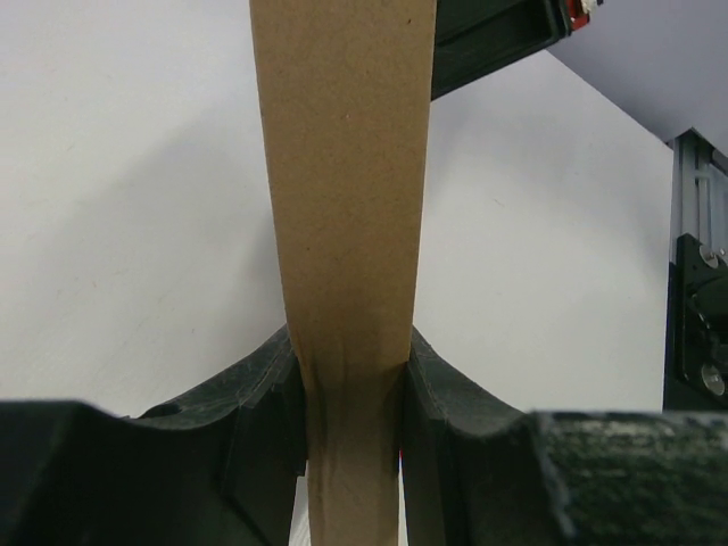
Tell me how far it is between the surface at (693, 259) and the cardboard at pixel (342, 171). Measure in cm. 55.0 cm.
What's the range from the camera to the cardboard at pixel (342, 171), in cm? 8.5 cm.
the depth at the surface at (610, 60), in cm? 58.6 cm.
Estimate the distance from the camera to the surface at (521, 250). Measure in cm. 39.4 cm.
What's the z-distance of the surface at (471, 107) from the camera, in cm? 45.1 cm.
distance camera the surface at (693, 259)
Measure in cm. 49.4 cm.
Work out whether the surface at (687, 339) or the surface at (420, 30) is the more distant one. The surface at (687, 339).
